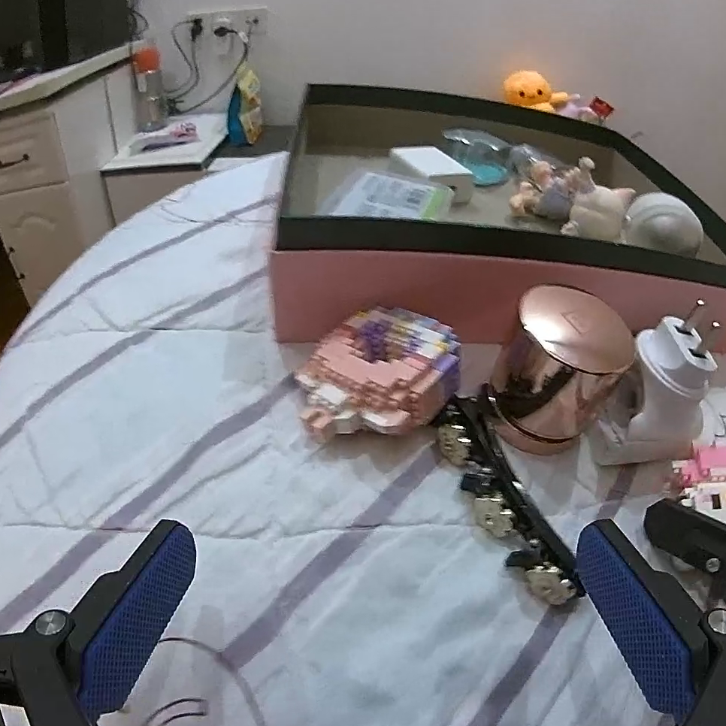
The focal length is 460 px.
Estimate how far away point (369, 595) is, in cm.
12.9
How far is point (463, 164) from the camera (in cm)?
31.0
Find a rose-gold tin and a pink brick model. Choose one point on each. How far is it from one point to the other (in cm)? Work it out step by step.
Rose-gold tin: at (570, 348), depth ≈ 14.5 cm
Pink brick model: at (382, 372), depth ≈ 15.7 cm
Difference across the image ≈ 6.3 cm
Depth difference = 15.7 - 14.5 = 1.2 cm
Straight-line distance = √(difference across the image² + depth difference²) = √(6.3² + 1.2²) = 6.4 cm
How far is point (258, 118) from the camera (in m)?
1.114
